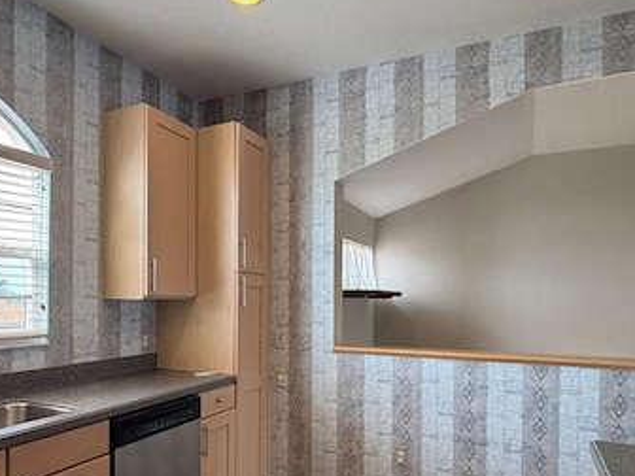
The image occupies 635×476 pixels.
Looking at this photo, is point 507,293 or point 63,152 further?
point 507,293

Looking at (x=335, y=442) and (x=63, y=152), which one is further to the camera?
(x=335, y=442)

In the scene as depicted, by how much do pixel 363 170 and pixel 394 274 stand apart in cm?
187

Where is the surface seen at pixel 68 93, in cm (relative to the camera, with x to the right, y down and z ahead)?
(-130, -73, 253)

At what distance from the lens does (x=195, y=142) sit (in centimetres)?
304

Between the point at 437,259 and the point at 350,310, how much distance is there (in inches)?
53.3

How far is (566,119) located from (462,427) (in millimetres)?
2116

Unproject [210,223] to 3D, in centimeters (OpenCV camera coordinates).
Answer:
(-67, -7, 296)

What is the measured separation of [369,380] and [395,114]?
64.6 inches

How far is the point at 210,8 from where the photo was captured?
2511 millimetres

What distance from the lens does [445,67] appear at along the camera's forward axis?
9.89ft

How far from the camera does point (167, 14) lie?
2528 millimetres

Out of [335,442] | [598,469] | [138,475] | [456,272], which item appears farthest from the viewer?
[456,272]

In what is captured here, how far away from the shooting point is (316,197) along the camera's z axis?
10.7 feet

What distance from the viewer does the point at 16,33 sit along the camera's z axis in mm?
2278

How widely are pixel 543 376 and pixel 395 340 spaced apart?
2277 millimetres

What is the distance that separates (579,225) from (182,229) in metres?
3.34

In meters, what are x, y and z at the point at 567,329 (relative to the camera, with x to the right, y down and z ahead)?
(2.13, 0.83, 4.28)

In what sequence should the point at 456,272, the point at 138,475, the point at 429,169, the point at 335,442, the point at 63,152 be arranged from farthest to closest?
the point at 456,272 > the point at 429,169 > the point at 335,442 > the point at 63,152 > the point at 138,475

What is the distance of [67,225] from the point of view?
7.99ft

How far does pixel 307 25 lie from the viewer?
2.71 meters

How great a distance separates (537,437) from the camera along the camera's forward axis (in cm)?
260

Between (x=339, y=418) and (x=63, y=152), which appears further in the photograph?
(x=339, y=418)
